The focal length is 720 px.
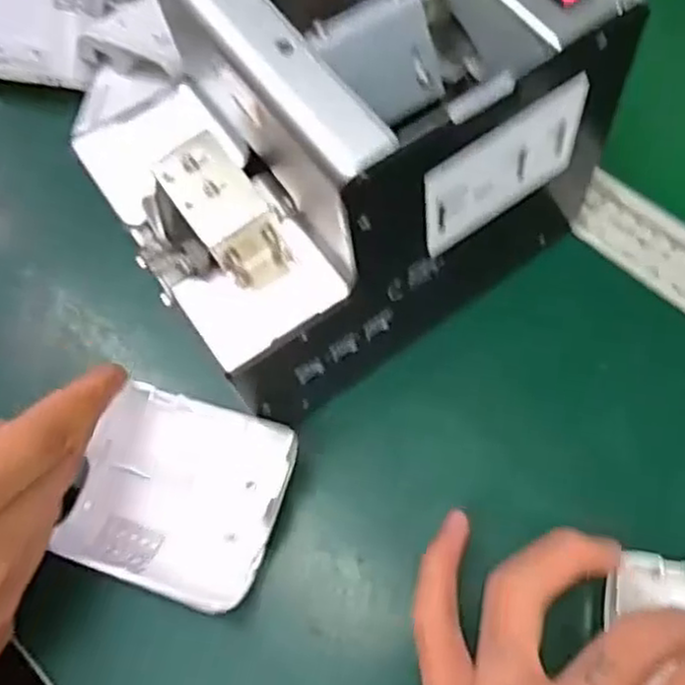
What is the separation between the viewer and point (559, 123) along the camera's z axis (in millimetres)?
252

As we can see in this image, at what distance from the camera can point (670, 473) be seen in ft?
1.10

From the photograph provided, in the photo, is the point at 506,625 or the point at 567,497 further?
the point at 567,497

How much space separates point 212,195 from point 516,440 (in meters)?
0.19

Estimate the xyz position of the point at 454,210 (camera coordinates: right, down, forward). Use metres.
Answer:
(0.041, -0.048, 0.255)

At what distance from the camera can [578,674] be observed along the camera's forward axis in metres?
0.22

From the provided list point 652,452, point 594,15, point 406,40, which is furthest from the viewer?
point 652,452

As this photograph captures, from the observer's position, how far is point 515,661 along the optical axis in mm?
228

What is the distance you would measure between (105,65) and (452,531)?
0.30 meters

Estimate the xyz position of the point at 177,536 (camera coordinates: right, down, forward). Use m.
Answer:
(-0.065, 0.077, 0.306)

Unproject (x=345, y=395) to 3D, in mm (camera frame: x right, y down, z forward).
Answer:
(3, 24, 341)

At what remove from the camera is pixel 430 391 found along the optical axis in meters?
0.35

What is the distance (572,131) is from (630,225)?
115 mm

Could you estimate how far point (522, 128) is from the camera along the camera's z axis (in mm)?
241

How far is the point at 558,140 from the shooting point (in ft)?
0.85

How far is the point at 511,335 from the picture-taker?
357mm

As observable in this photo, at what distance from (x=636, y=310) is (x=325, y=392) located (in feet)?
0.52

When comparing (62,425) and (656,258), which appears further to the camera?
(656,258)

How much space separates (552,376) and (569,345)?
0.058ft

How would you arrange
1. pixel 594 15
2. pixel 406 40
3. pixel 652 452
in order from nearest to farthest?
pixel 594 15 → pixel 406 40 → pixel 652 452

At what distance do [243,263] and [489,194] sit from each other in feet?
0.31

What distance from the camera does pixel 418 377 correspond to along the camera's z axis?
13.84 inches

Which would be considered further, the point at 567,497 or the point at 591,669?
the point at 567,497
